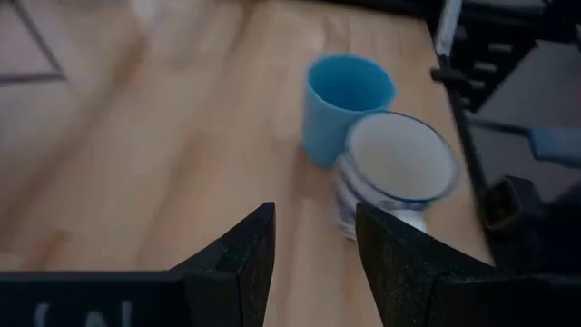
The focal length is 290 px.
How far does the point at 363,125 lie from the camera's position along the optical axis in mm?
238

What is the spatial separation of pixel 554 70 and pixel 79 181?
117.45 inches

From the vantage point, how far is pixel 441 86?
454 millimetres

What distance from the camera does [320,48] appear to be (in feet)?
1.576

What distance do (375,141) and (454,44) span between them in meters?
0.491

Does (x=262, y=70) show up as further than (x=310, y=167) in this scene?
Yes

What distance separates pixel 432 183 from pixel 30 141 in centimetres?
40.6

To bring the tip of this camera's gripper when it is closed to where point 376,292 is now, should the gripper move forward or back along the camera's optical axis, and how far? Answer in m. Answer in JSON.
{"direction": "back", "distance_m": 0.022}

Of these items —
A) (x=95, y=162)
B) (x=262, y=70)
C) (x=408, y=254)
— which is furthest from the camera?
(x=262, y=70)

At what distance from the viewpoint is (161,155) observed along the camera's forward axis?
1.073 ft

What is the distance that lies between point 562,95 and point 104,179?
2.719m

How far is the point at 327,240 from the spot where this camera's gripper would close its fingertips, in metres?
0.190

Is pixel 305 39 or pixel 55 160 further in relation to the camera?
pixel 305 39

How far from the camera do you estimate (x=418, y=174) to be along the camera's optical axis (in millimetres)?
225

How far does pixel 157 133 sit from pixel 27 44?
26.4 centimetres

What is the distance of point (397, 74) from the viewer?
46.0 cm

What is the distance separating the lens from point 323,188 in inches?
12.78

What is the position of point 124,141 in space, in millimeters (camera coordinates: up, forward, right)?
(29, 332, -191)

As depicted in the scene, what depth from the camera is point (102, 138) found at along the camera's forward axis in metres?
0.331

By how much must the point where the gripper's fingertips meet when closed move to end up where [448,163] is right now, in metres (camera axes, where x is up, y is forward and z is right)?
(0.021, 0.111, 0.108)

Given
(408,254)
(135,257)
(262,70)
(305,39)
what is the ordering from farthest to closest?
(305,39) → (262,70) → (135,257) → (408,254)

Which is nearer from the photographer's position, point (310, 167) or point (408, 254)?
point (408, 254)

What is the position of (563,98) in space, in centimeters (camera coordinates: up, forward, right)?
(46.3, 198.8, 185.0)

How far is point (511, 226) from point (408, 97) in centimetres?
22.3

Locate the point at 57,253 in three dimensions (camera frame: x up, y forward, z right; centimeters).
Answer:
(-7.7, 25.5, -20.6)

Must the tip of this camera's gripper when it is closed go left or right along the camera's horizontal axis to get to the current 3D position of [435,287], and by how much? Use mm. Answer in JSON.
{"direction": "right", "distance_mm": 18}

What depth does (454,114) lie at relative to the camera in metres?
0.421
